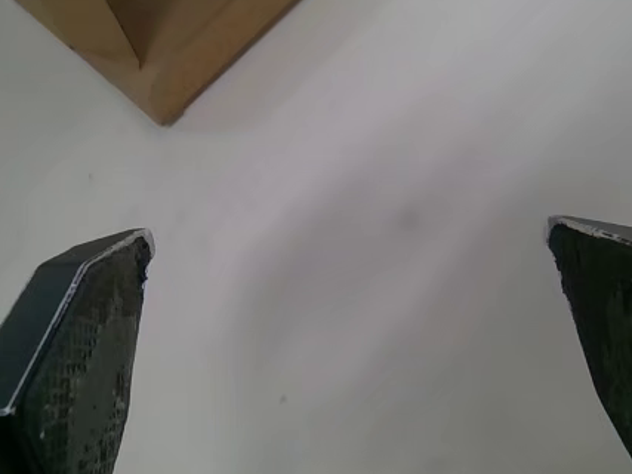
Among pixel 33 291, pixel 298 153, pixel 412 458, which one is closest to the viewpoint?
pixel 33 291

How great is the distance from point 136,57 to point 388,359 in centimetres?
12.8

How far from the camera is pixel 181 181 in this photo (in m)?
0.176

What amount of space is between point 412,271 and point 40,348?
0.098 m

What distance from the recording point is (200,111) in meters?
0.187

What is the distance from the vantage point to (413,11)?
0.183 m

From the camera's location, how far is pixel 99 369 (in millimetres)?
75

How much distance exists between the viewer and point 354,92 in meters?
0.174

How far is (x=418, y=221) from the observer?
0.489ft

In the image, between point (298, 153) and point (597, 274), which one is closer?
point (597, 274)

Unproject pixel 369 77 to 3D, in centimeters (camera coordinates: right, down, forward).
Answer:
(1.6, -4.9, 17.6)

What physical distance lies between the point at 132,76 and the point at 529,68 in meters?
0.124

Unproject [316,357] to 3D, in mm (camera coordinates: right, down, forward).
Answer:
(0, 29, 141)

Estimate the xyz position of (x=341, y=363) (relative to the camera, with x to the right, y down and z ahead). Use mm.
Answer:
(6, 30, 138)

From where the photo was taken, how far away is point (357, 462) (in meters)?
0.126

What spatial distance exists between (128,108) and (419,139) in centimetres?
10.2

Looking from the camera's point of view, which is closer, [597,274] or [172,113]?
[597,274]

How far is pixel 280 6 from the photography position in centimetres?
19.3

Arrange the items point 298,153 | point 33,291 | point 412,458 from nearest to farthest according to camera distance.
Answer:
point 33,291
point 412,458
point 298,153

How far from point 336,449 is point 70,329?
0.079 metres

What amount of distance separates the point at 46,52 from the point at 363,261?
164mm

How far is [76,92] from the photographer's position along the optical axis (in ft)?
0.686

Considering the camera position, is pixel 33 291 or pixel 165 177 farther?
pixel 165 177
